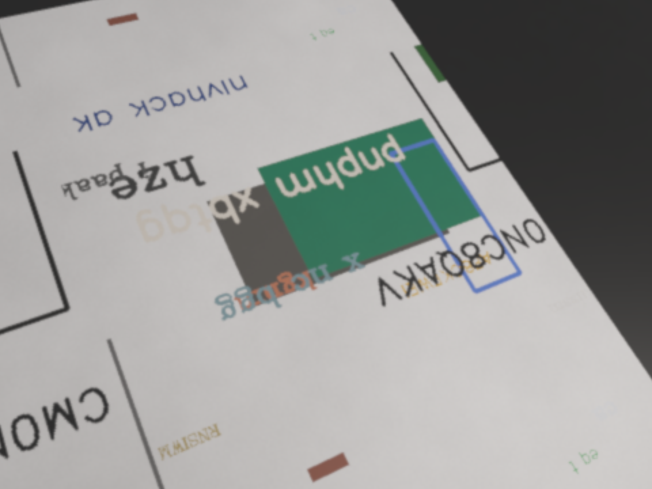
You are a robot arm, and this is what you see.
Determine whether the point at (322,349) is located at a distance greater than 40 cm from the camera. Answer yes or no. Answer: no
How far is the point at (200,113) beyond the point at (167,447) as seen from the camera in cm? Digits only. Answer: 4.7
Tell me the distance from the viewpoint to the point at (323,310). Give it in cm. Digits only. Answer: 17.5
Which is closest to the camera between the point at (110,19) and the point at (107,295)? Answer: point at (107,295)
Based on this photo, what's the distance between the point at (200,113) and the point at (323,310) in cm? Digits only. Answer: 7.6
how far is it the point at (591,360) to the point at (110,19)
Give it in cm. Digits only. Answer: 18.8
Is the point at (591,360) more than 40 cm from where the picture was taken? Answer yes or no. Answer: no
